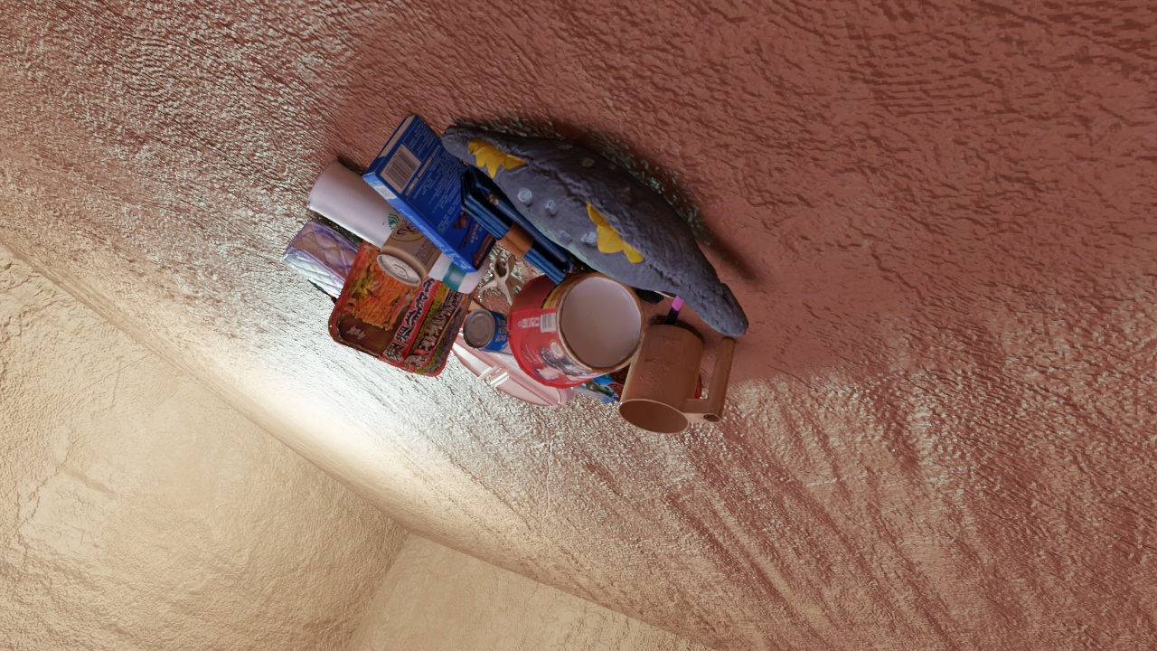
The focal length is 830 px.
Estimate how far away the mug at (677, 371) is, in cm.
95.5
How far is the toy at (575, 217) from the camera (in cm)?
77.4
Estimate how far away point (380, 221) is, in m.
0.98
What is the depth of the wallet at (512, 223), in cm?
85.9
